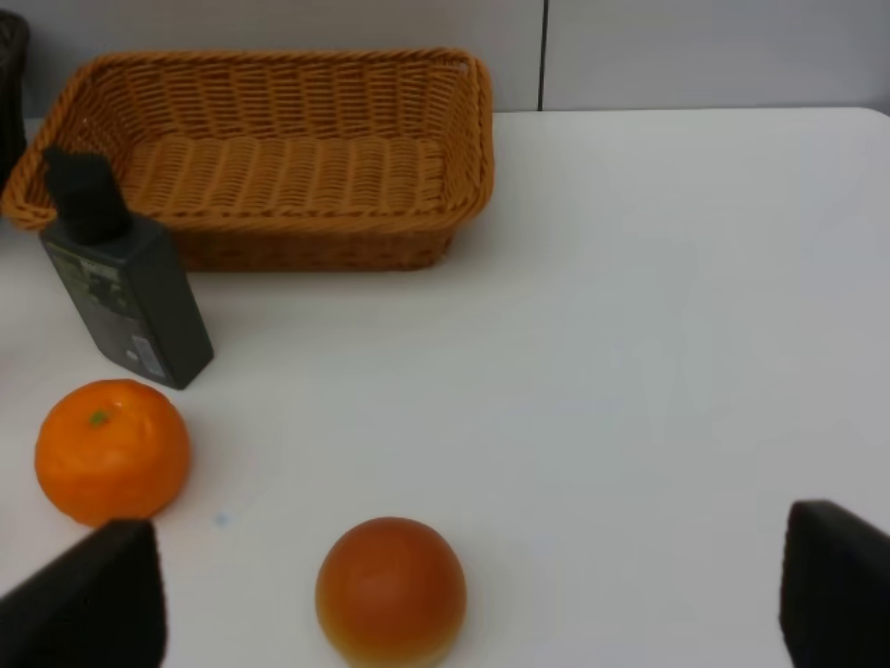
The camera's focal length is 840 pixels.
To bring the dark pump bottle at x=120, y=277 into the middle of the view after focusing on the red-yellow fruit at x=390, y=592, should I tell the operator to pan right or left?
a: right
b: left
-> b
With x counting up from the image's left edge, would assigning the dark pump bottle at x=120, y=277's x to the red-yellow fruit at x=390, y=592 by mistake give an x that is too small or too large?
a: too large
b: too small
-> b
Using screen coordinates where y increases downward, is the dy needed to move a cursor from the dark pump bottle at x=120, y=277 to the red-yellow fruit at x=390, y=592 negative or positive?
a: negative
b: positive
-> b
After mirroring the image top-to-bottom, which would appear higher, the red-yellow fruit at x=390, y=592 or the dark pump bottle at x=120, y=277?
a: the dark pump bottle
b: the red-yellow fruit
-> b
